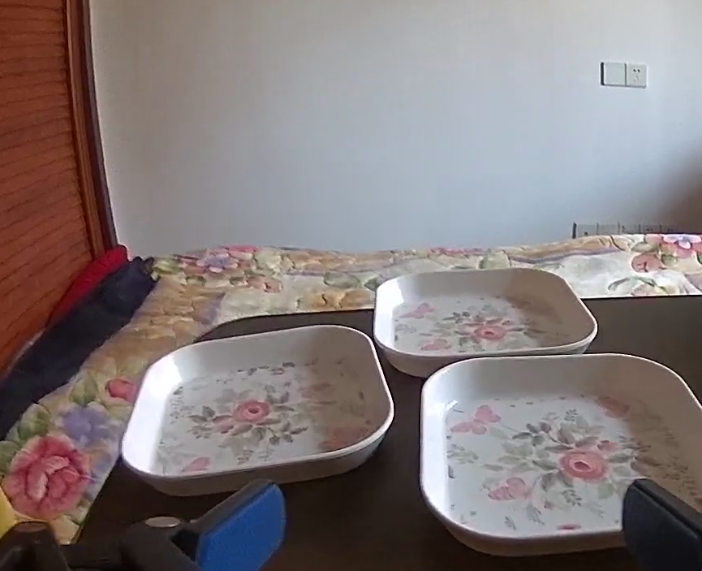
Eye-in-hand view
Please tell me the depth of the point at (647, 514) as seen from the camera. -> 109 millimeters, roughly.
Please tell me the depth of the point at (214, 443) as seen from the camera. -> 325 millimeters, roughly.
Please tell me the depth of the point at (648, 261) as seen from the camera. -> 1242 millimeters, roughly.
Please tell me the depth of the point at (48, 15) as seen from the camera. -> 968 millimeters, roughly.
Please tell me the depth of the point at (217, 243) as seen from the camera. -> 2228 millimeters, roughly.
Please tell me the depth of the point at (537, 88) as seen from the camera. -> 1931 millimeters, roughly.
